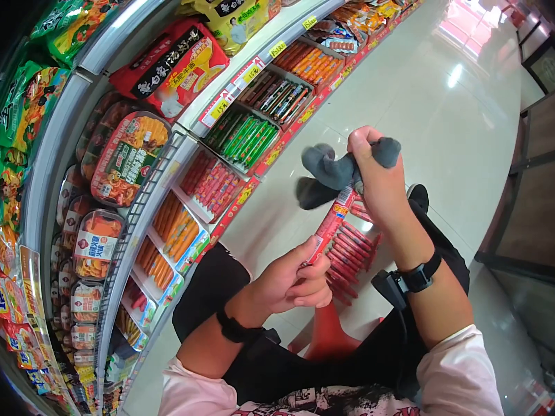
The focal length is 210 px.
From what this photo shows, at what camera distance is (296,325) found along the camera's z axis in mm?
870

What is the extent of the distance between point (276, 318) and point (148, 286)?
1.965 ft

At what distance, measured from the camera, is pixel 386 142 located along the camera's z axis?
0.644ft

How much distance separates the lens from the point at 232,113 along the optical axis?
729 millimetres

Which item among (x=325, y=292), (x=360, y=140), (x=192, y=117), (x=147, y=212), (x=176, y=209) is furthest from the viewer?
(x=176, y=209)

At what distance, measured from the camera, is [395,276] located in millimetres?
267

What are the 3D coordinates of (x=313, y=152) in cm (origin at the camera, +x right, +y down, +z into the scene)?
(5.2, -8.2, 30.2)

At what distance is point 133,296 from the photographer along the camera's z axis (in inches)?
34.37

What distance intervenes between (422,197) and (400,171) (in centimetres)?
70.6

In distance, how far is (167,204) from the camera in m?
0.79

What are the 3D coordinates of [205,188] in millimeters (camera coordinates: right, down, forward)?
(-276, -77, 776)

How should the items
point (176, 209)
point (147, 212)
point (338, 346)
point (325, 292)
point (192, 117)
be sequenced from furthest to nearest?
point (176, 209)
point (338, 346)
point (147, 212)
point (192, 117)
point (325, 292)

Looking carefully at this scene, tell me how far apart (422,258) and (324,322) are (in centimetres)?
55.3

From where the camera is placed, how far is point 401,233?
235mm

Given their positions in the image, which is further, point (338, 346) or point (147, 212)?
point (338, 346)

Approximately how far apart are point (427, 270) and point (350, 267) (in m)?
0.62

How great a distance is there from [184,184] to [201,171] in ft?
0.30

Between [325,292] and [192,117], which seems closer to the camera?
[325,292]

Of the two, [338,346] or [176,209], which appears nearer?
[338,346]

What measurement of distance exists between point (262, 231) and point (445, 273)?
77.2 cm

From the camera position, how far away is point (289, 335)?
34.33 inches

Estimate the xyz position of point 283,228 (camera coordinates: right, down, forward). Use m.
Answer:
(0.024, 0.086, 0.910)

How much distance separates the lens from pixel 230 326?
0.29 m
